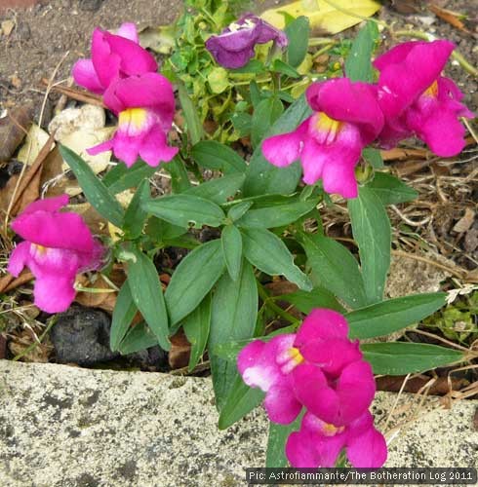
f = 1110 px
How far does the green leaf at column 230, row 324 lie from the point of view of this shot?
0.463 m

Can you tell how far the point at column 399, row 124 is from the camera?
0.400 m

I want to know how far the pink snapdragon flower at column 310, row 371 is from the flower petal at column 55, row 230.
0.110 m

